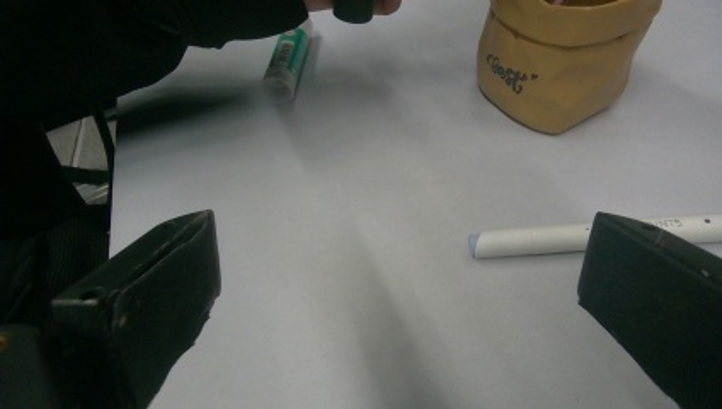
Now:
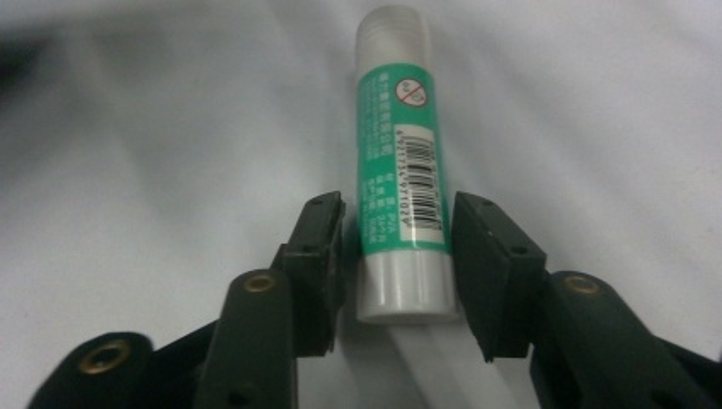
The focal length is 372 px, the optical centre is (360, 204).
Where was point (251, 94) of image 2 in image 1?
[249, 55]
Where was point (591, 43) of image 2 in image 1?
[393, 17]
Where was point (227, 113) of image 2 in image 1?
[239, 61]
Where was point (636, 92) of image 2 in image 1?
[404, 31]
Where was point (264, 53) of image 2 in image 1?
[257, 42]
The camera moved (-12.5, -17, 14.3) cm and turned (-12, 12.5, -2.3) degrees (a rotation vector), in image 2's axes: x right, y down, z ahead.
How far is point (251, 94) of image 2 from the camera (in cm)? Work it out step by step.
Same point in image 1: (249, 55)
Lens distortion: small
Corrected for the turn = (249, 55) rotated by (12, -12.5, 2.3) degrees = (141, -75)
Disparity in y = -75 - 94 = -169 px
Pixels from centre = -75 - 204 = -279 px
Depth = (focal length * move down - pixels from centre * move ahead) / disparity = (372 * (-17) - (-279) * 14.3) / (-169) = (-6324 - (-3989.7)) / (-169) = -2334.3 / (-169) = 13.8 cm
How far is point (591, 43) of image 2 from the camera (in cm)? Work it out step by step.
Same point in image 1: (393, 17)
Lens distortion: small
Corrected for the turn = (393, 17) rotated by (12, -12.5, 2.3) degrees = (320, -95)
Disparity in x = 320 - 591 = -271 px
Pixels from centre = 320 - 360 = -40 px
Depth = (focal length * move right - pixels from centre * move ahead) / disparity = (372 * (-12.5) - (-40) * 14.3) / (-271) = (-4650 - (-572)) / (-271) = -4078 / (-271) = 15.0 cm
